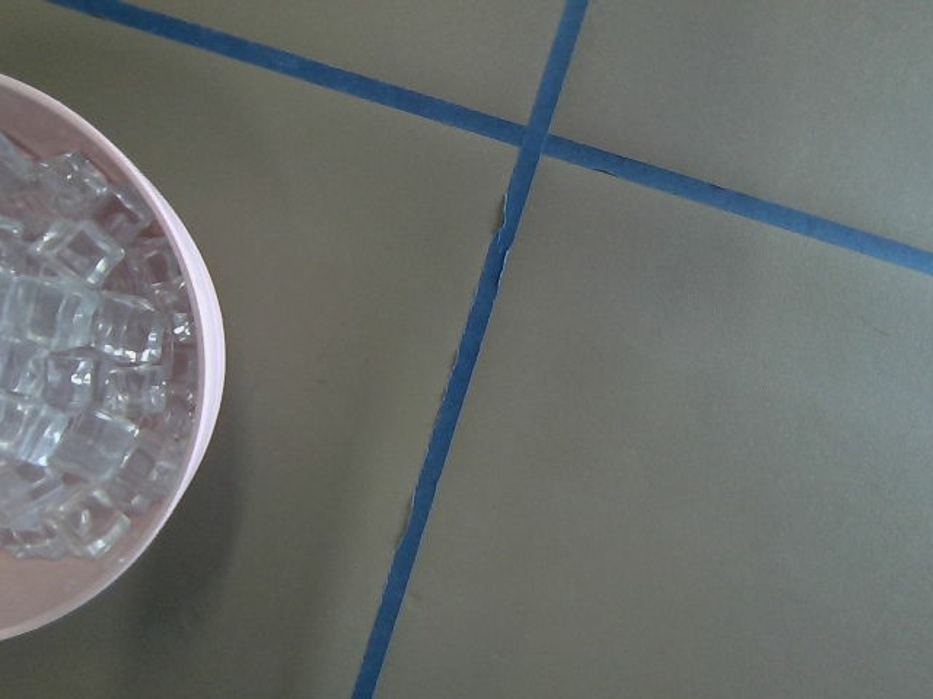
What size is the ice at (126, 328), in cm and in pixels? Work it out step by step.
True span ≈ 2.6 cm
Edge pixels: (95, 322), (163, 335)
Apparent span = √((163 − 95)² + (335 − 322)²) = 69 px
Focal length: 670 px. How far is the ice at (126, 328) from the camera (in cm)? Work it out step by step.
Distance from the camera = focal length × true span / apparent span = 670 × 2.6 / 69 = 25.2 cm
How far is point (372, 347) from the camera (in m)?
0.321
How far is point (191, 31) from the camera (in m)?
0.313
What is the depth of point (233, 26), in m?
0.313
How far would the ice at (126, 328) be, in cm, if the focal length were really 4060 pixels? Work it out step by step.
Distance from the camera = focal length × true span / apparent span = 4060 × 2.6 / 69 = 153.0 cm
